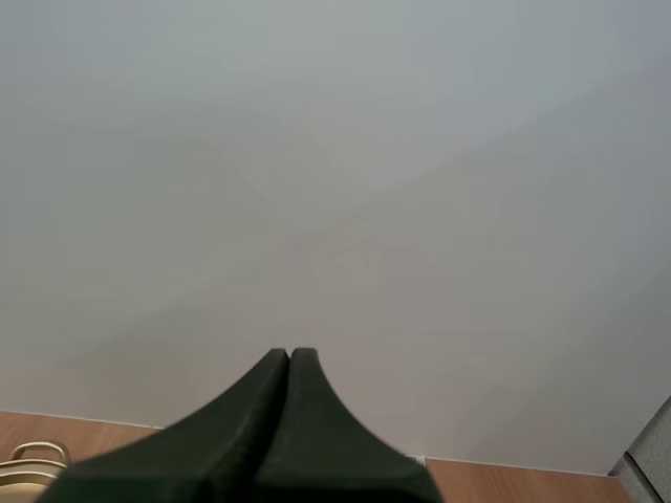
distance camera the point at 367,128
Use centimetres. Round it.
The camera is 32cm from the point at 367,128.
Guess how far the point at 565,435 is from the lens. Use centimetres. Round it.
Close to 51cm.
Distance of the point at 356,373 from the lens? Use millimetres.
460mm, roughly.
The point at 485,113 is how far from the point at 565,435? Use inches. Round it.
Close to 17in.
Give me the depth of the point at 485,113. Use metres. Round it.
0.31m.
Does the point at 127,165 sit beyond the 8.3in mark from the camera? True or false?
true
